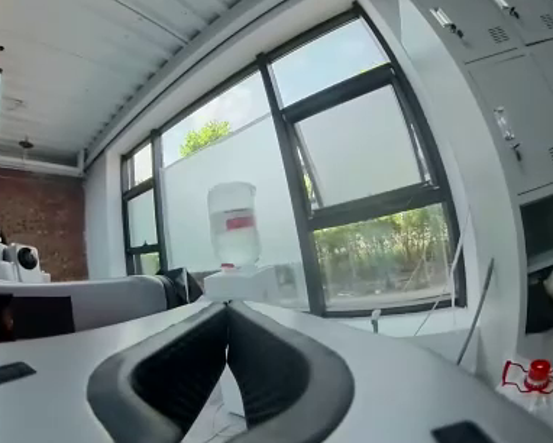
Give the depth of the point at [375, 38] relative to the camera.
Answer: Approx. 122.6 cm.
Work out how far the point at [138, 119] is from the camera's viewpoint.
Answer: Approx. 209.3 cm.
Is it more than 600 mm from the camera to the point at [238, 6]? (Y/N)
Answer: Y.
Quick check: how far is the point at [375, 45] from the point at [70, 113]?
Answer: Approx. 342.5 cm.
